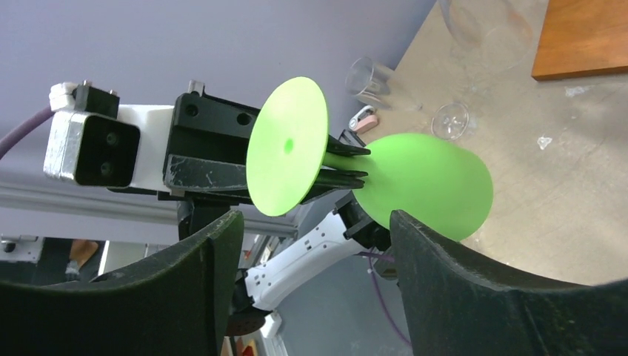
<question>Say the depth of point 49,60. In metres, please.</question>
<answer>0.472</answer>
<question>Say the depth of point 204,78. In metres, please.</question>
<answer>0.571</answer>
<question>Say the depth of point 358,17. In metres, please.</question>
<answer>0.608</answer>
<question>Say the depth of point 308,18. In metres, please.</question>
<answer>0.575</answer>
